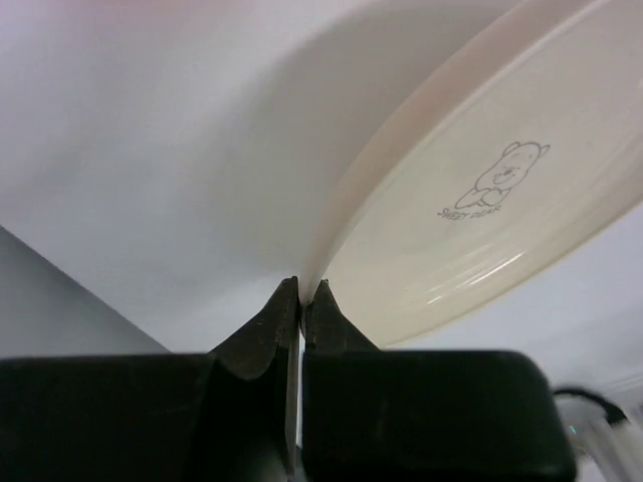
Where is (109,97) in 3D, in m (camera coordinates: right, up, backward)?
(-0.096, 0.064, -0.173)

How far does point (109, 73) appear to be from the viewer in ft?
0.55

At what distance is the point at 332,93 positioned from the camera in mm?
180

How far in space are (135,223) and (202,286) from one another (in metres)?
0.06

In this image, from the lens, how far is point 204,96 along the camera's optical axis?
17.6cm

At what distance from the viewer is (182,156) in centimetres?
19.2

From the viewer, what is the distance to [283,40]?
0.542ft

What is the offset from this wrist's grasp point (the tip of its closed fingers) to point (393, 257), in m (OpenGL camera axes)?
(0.034, 0.012, -0.010)

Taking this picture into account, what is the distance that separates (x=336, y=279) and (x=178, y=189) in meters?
0.10

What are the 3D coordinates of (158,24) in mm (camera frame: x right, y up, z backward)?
(-68, 88, -158)

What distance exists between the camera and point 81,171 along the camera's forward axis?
19.3cm

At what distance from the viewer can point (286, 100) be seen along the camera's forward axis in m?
0.18

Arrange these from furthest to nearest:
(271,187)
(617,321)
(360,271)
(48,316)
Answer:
1. (617,321)
2. (48,316)
3. (271,187)
4. (360,271)

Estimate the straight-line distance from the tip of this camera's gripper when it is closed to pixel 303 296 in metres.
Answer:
0.02

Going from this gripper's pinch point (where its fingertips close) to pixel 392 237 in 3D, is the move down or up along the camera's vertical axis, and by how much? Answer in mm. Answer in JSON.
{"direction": "up", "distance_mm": 20}

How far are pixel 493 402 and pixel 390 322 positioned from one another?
0.17 m

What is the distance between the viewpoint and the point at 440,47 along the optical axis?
17.1 centimetres

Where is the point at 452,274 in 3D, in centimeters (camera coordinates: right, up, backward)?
(6.2, -1.6, -19.2)

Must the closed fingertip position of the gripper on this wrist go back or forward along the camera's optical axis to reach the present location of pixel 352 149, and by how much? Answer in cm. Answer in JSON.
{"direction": "forward", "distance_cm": 4.8}

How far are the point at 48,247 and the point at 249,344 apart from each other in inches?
7.59

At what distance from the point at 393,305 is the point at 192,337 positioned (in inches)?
6.03

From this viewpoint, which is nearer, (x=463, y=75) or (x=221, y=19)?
(x=463, y=75)

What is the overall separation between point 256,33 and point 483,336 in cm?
25.1

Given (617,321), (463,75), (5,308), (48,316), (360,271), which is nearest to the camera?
(463,75)

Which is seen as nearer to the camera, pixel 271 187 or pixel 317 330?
pixel 317 330

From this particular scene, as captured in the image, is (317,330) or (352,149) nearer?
(317,330)

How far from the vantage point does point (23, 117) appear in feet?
0.58
